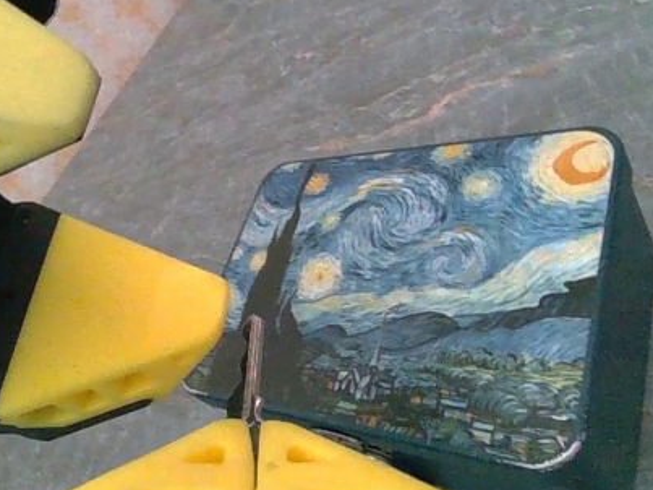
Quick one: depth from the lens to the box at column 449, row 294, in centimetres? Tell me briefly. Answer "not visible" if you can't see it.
23.8 cm, roughly.

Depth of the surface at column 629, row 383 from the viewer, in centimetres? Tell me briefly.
About 23.6 cm.

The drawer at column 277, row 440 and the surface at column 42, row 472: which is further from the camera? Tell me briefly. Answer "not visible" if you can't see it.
not visible

